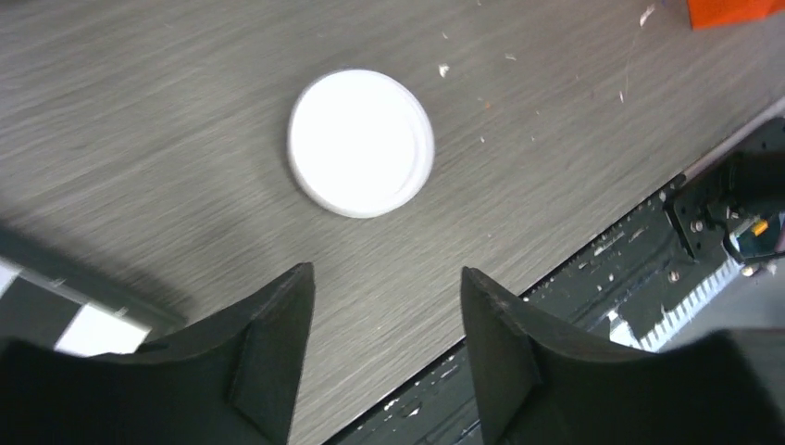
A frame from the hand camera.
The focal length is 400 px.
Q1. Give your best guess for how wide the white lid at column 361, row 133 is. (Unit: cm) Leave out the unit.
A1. 9.2

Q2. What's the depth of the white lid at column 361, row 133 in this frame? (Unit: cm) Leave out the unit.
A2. 24.9

